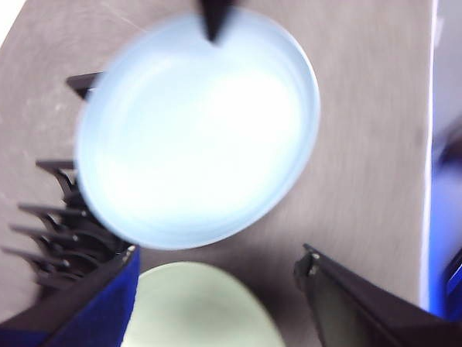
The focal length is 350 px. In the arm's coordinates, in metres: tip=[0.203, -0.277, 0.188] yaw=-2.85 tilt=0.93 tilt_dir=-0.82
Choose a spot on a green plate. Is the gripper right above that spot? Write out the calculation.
Green plate: pixel (196, 321)
Going straight down, the gripper lands at: (346, 316)
Gap right in the image ≈ -0.130 m
Gap up in the image ≈ 0.002 m
Image right, in the arm's axes = (cos(yaw), sin(yaw)) = (cos(-2.85), sin(-2.85)) = (-0.958, -0.287)
Image up, in the arm's axes = (-sin(yaw), cos(yaw)) = (0.287, -0.958)
Move = gap right × image right + gap up × image up = -0.130 × (-0.958, -0.287) + 0.002 × (0.287, -0.958) = (0.125, 0.035) m
Target = tip + move = (0.203, -0.277) + (0.125, 0.035) = (0.328, -0.242) m
Distance to move = √(0.125² + 0.035²) = 0.130 m
Lined up (within 0.02 m)? 0.130 ≥ 0.02, so no
